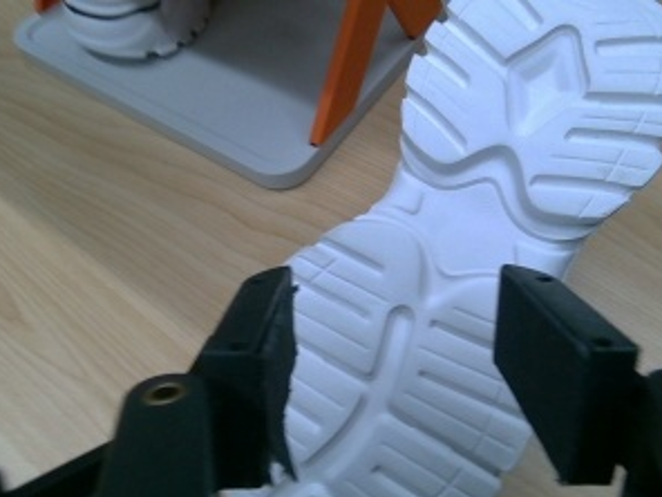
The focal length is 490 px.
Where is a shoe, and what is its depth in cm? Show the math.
Position in the image: (126, 27)
Opposite edges: (70, 30), (200, 30)
Size in pixels = 200 - 70 = 130 px
True size ≈ 7.9 cm
Distance = focal length × true size / size in pixels = 490 × 7.9 / 130 = 29.8 cm
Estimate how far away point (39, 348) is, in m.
0.234
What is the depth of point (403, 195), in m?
0.166
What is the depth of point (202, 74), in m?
0.308
